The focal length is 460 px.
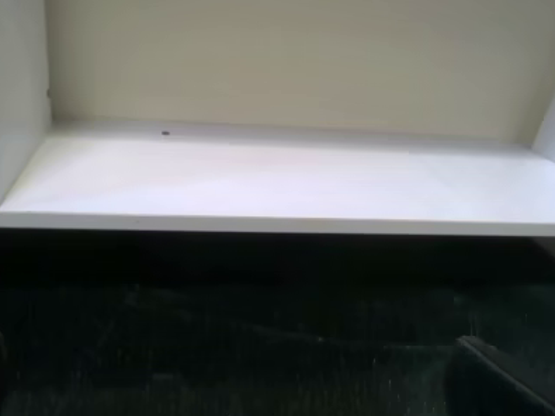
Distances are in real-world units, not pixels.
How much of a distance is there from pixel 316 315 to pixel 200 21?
0.293m

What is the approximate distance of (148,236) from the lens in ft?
1.503

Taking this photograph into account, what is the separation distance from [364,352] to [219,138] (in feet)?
0.760

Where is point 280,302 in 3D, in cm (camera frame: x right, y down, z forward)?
(0.1, 8.0, 39.4)

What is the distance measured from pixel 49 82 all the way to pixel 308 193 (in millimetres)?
280

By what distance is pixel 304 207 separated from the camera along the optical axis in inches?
13.29

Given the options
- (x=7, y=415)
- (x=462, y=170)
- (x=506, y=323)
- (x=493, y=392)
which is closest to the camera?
(x=493, y=392)

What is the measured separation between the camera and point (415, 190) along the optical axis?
1.299 feet

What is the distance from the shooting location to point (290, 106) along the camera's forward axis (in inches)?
19.55

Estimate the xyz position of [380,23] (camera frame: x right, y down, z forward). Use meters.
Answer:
(0.102, -0.187, 0.474)

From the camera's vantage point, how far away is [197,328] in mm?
352

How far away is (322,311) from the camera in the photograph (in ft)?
1.290

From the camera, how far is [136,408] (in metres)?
0.281

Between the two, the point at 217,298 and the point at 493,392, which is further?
the point at 217,298

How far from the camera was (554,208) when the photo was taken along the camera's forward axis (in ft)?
1.332

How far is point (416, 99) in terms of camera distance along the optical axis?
52.2 cm

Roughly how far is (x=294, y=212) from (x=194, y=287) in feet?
0.413

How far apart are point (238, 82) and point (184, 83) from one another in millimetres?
55

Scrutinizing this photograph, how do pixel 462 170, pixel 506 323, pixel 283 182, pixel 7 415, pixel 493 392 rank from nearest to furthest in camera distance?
pixel 493 392, pixel 7 415, pixel 283 182, pixel 506 323, pixel 462 170

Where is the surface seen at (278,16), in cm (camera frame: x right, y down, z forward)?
(0.1, -18.8, 45.0)

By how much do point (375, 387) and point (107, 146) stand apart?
288 mm

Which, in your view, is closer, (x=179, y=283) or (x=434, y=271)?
(x=179, y=283)
